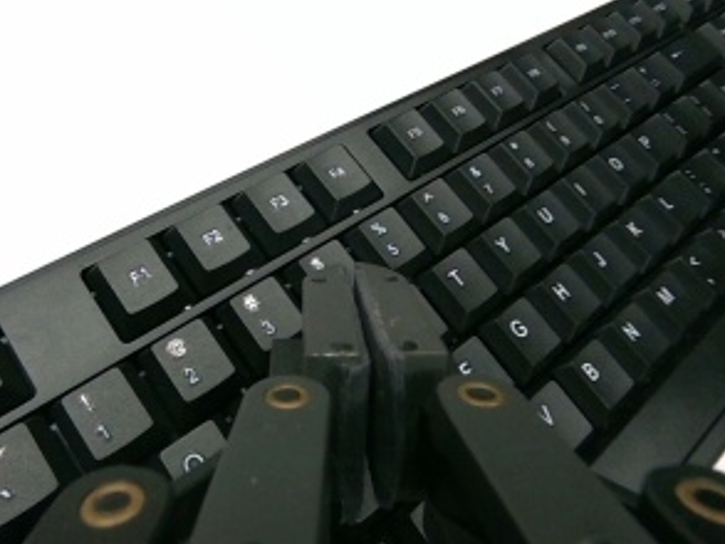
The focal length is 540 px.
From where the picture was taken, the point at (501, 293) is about 0.143 meters away.
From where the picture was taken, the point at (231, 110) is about 0.168 meters away.
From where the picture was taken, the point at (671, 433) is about 0.140 meters away.
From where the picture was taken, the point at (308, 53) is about 0.190 meters away.
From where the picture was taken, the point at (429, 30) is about 0.215 meters away.
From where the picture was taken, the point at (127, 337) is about 0.109 meters away.
